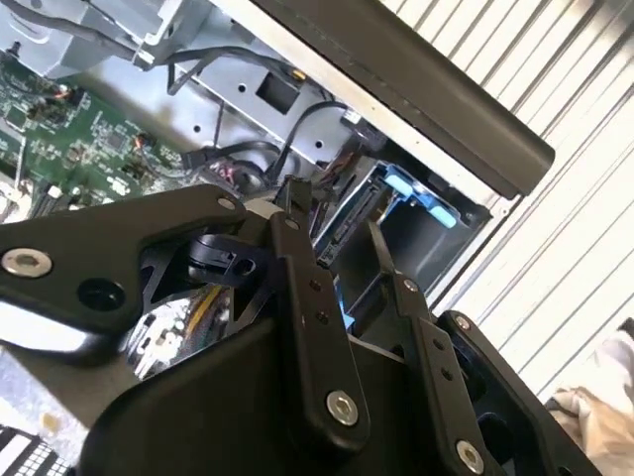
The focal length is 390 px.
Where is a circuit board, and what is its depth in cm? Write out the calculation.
Pixel: (75, 146)
Edge pixels: (67, 195), (100, 98)
Size in pixels = sqrt((100 - 67)^2 + (195 - 98)^2) = 102 px
True size: about 8.5 cm
Depth = focal length * true size / size in pixels = 390 * 8.5 / 102 = 32.5 cm
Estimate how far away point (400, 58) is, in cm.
18.7
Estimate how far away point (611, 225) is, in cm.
39.3
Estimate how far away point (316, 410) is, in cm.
6.1
